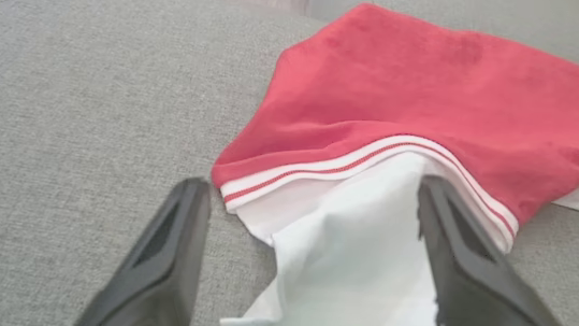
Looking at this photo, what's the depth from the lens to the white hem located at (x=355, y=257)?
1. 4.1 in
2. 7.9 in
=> 2
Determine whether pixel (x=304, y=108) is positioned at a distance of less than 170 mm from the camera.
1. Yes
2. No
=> 2
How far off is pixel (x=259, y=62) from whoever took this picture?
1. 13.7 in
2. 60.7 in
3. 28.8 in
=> 1
